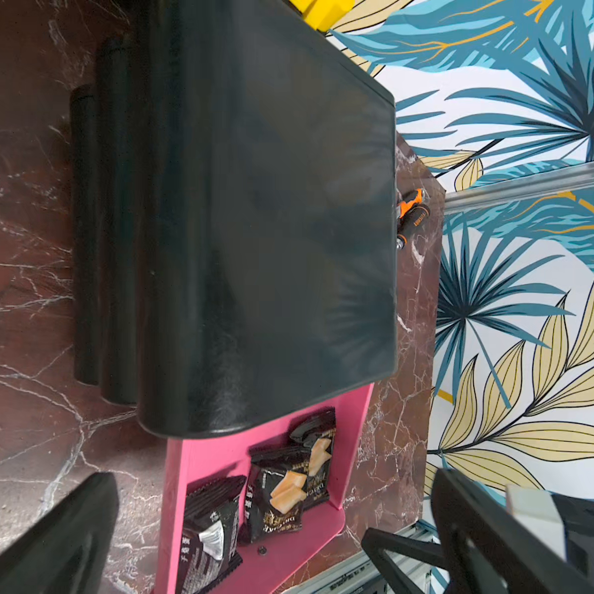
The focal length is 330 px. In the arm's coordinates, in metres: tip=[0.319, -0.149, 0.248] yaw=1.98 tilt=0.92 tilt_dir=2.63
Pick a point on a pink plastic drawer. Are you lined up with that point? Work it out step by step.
Pink plastic drawer: pixel (282, 560)
Where the gripper would land if lowered vertically: (164, 428)
Error right in the picture ≈ 0.124 m
Error up in the picture ≈ -0.134 m
Picture right, in the arm's axes = (cos(yaw), sin(yaw)) = (cos(1.98), sin(1.98)) = (-0.398, 0.917)
Picture up, in the arm's axes = (-sin(yaw), cos(yaw)) = (-0.917, -0.398)
Move = error right * picture right + error up * picture up = 0.124 * (-0.398, 0.917) + (-0.134) * (-0.917, -0.398) = (0.074, 0.167) m
Target = tip + move = (0.319, -0.149) + (0.074, 0.167) = (0.393, 0.018) m
Length of the move = sqrt(0.074^2 + 0.167^2) = 0.183 m
Lined up (within 0.02 m)? 0.183 >= 0.02, so no
